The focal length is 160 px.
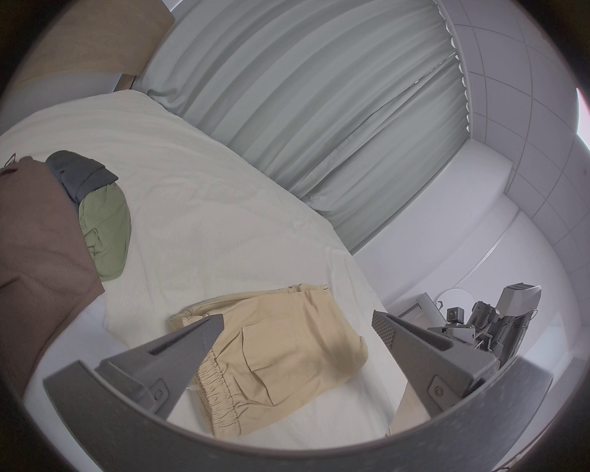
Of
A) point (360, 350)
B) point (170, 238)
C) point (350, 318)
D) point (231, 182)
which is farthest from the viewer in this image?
point (231, 182)

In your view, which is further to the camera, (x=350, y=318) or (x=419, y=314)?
(x=419, y=314)

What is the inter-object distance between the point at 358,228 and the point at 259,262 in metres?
1.758

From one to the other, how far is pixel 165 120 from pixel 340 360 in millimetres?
1097

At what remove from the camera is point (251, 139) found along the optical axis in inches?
37.41

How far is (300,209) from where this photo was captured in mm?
1135

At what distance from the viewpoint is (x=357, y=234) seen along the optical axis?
77.82 inches

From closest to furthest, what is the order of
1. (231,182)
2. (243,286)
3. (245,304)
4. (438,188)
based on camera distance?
(245,304) → (243,286) → (231,182) → (438,188)

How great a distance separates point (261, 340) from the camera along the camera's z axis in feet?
0.719

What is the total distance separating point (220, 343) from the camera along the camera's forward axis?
0.161 m

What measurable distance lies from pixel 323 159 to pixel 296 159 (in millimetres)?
225

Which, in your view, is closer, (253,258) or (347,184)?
(253,258)

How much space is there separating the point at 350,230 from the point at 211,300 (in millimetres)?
1849

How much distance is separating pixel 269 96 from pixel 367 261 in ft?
6.939

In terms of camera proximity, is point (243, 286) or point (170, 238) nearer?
point (170, 238)

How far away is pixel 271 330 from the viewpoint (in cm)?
24.4

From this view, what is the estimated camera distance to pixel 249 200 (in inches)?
23.98

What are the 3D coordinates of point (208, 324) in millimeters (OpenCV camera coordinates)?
(-48, 49, 75)

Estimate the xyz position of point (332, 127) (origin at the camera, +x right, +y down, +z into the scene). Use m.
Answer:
(0.280, -0.816, 1.042)

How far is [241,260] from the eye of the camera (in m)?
0.352

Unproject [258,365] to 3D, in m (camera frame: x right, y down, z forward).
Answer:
(-0.051, 0.184, 0.186)

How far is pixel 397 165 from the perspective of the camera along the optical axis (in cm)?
139.9

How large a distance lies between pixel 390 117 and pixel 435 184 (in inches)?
52.54
